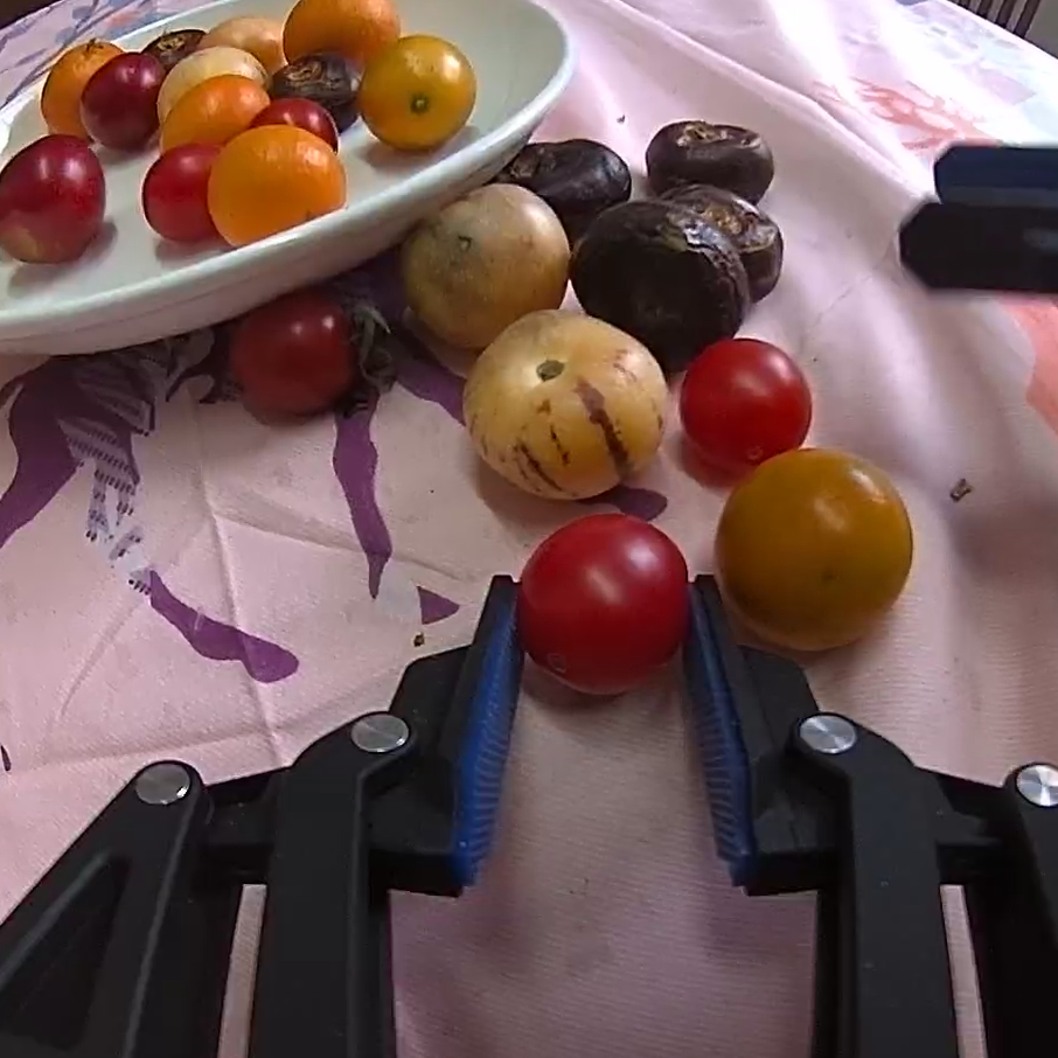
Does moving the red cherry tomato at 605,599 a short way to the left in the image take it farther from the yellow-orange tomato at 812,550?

yes

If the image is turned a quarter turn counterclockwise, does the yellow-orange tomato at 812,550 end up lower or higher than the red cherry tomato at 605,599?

higher

